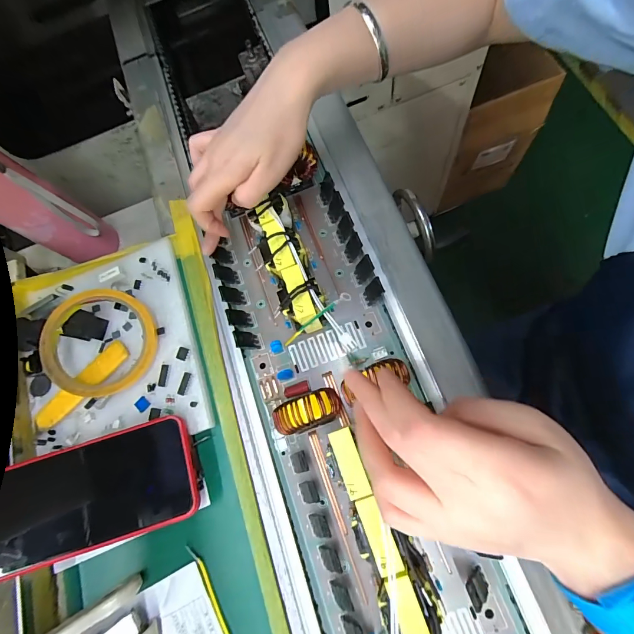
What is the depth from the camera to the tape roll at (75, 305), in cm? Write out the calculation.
Edge pixels: (38, 343), (158, 343)
Real span across the line of sight ≈ 10.3 cm
Span in pixels = 158 − 38 = 120 px
Focal length ≈ 360 px
Distance from the camera = focal length × real span / span in pixels = 360 × 10.3 / 120 = 30.9 cm
